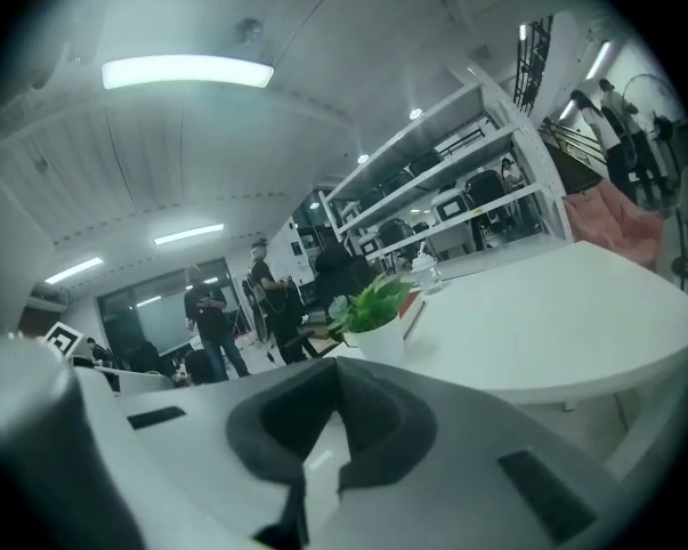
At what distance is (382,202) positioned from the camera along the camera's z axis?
4.865 feet

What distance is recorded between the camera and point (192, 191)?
5.850 ft

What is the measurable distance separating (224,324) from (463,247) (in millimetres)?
3866

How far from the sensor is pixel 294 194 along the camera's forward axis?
3191 millimetres

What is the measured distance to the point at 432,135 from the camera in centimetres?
126.5

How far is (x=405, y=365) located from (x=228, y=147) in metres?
2.530

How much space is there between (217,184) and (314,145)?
152.8 centimetres

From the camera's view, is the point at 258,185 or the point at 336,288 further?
the point at 258,185

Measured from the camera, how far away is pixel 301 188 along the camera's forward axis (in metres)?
3.040

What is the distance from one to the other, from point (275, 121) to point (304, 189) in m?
1.570

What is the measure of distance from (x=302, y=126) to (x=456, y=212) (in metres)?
2.028

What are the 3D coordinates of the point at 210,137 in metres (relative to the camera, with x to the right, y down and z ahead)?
(-1.404, -1.472, 1.236)

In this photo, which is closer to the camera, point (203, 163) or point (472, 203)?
point (472, 203)

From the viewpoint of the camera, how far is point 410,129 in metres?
1.104

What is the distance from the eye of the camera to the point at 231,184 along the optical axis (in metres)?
2.129

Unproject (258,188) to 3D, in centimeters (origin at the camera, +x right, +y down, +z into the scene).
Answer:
(-146.4, -149.0, 258.8)

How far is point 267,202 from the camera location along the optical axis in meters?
3.134

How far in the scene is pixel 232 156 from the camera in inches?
65.76

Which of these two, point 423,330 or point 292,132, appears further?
point 292,132

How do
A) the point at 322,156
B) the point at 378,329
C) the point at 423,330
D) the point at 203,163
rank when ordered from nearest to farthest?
the point at 378,329 → the point at 423,330 → the point at 203,163 → the point at 322,156

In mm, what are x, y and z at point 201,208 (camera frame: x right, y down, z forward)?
(-2343, -1107, 2224)

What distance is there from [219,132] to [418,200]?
2343 millimetres

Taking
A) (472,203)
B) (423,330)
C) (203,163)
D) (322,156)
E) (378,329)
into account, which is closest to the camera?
(378,329)
